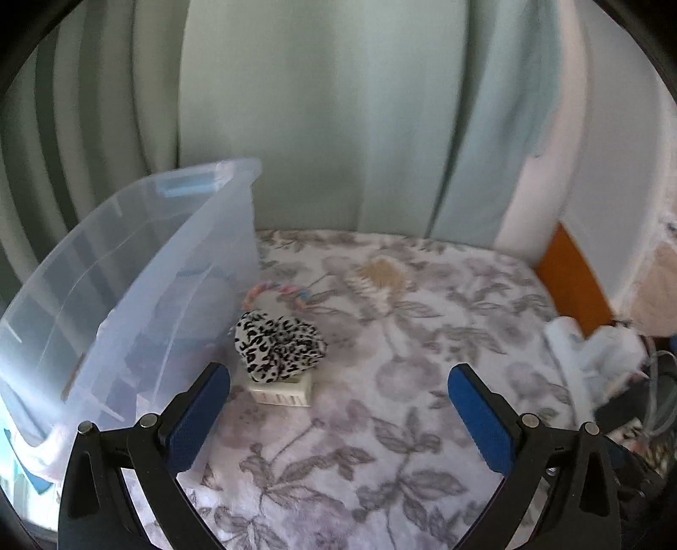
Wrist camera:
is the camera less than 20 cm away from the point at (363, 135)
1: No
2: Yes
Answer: 1
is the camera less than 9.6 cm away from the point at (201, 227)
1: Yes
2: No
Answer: 2
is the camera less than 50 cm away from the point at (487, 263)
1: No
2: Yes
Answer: 2
